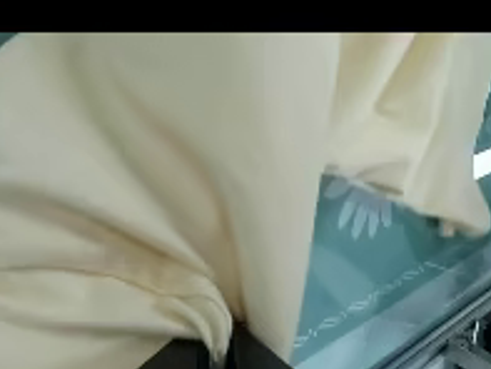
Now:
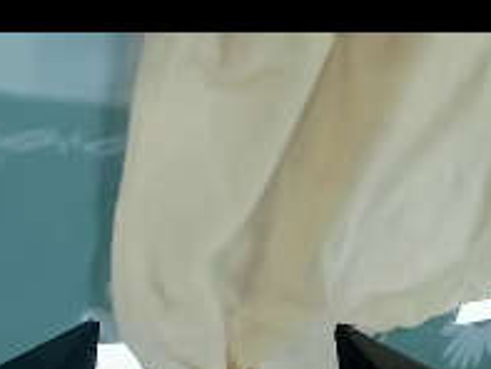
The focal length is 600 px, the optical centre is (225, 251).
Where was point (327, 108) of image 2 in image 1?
out of view
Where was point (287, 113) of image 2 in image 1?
out of view
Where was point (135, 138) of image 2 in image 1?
out of view
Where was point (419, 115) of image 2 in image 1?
out of view
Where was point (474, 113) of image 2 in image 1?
out of view
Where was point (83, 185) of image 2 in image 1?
out of view
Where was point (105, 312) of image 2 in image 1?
out of view
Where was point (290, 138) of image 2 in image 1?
out of view
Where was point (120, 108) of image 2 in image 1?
out of view
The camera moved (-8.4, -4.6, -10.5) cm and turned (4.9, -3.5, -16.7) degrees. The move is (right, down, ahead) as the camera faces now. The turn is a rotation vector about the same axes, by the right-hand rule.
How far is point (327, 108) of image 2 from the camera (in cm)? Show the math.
In image 1: out of view, so can't triangulate
Depth by eye ≈ 32.8 cm
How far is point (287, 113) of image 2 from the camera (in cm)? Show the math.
In image 1: out of view, so can't triangulate
Depth by eye ≈ 31.4 cm
